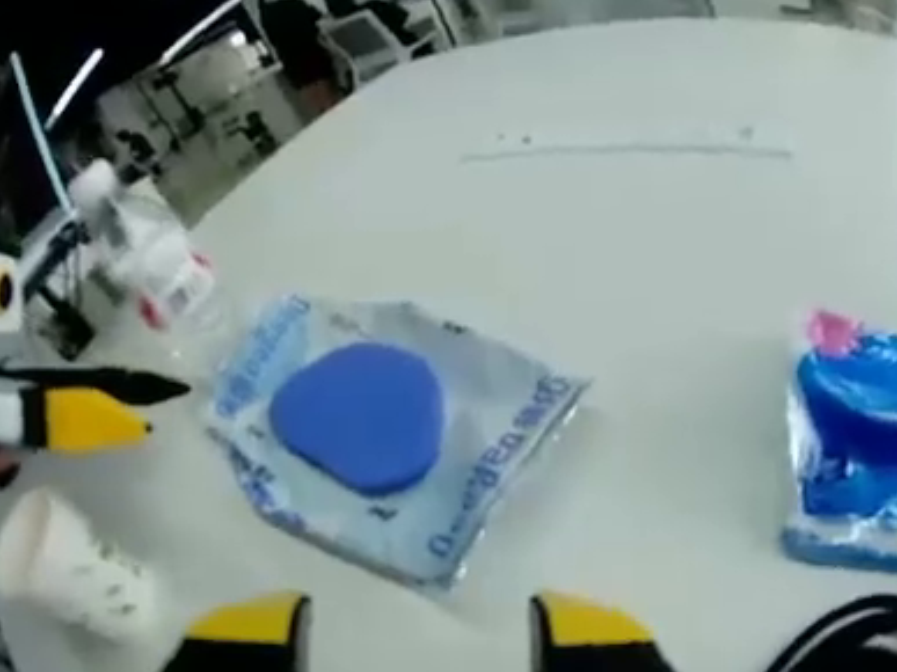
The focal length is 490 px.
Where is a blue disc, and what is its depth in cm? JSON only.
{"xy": [360, 413], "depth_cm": 23.7}
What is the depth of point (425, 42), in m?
2.39
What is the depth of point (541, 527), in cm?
17.5
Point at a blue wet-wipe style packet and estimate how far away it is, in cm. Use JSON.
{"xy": [511, 402], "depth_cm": 20.5}
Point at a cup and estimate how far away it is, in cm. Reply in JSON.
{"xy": [52, 564], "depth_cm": 16.5}
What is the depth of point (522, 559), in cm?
16.9
